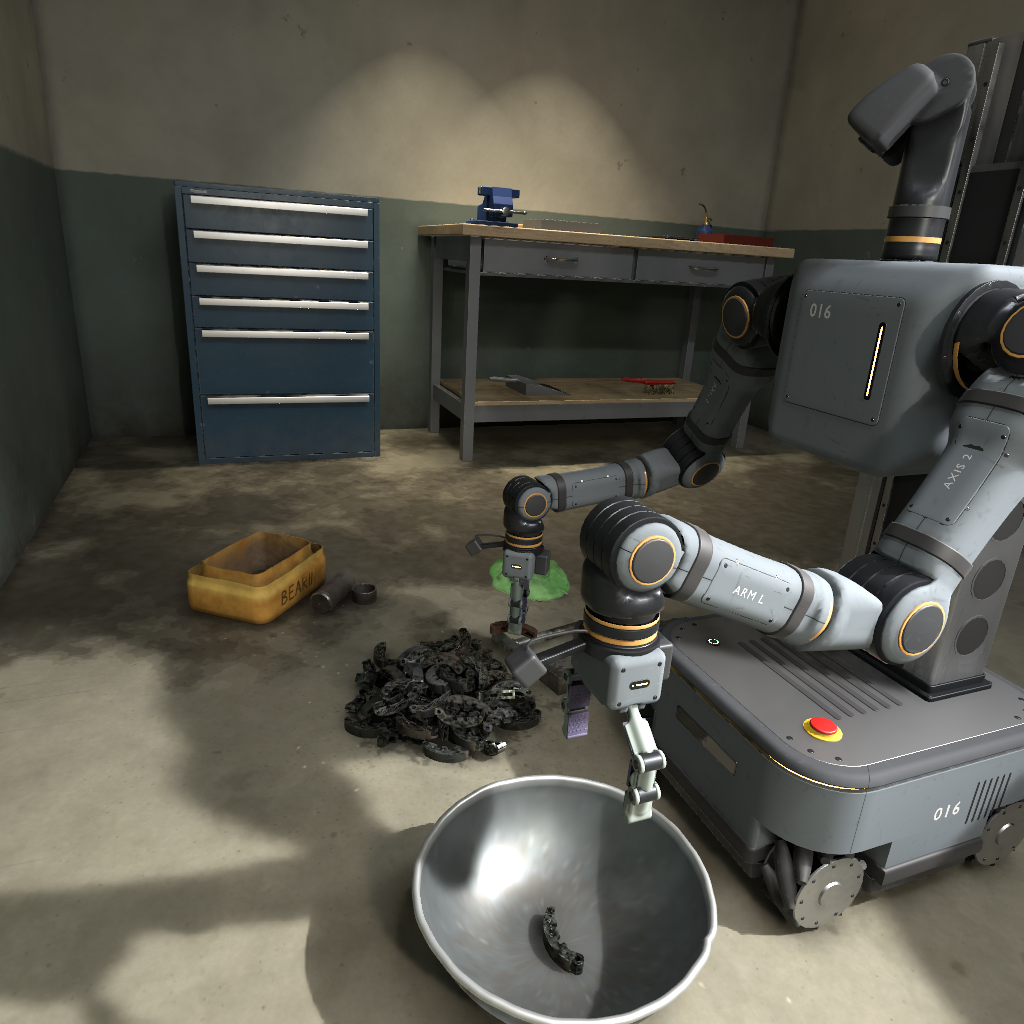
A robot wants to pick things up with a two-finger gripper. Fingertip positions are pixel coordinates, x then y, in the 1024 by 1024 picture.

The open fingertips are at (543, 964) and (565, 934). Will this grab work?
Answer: Yes

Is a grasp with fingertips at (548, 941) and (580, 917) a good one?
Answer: No

